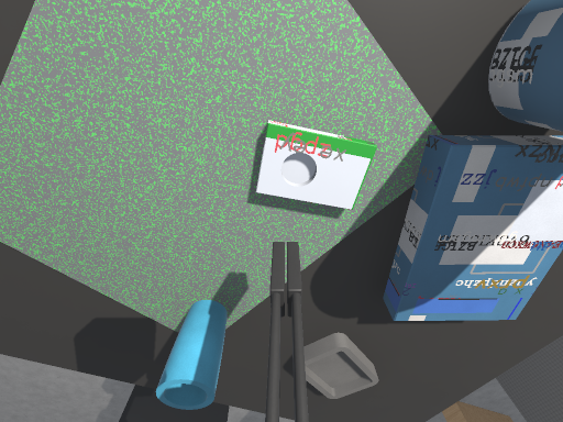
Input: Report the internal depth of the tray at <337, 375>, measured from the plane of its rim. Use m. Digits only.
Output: 0.008
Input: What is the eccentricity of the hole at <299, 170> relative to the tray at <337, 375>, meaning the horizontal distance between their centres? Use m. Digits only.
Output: 0.214
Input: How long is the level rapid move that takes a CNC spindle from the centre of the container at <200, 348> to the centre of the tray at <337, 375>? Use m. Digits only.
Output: 0.141
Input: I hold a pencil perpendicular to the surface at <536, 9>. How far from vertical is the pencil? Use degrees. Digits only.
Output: 90
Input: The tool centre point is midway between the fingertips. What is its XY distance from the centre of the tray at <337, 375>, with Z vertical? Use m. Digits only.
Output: 0.183
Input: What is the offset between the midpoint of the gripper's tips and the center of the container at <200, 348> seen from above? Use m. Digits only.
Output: 0.118
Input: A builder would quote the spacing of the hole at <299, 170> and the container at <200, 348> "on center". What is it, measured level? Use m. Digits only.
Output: 0.152
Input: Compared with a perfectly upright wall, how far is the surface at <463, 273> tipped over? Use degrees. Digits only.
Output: 90
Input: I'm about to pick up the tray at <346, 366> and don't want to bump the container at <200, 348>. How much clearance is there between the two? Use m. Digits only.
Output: 0.080
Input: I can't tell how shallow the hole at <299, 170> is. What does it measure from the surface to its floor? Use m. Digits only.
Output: 0.005
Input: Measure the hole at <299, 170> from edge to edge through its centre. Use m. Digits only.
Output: 0.021
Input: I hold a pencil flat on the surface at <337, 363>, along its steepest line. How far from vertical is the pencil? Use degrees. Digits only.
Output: 90
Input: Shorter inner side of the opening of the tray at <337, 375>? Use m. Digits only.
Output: 0.046
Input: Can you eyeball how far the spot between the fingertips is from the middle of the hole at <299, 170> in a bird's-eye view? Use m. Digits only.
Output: 0.035
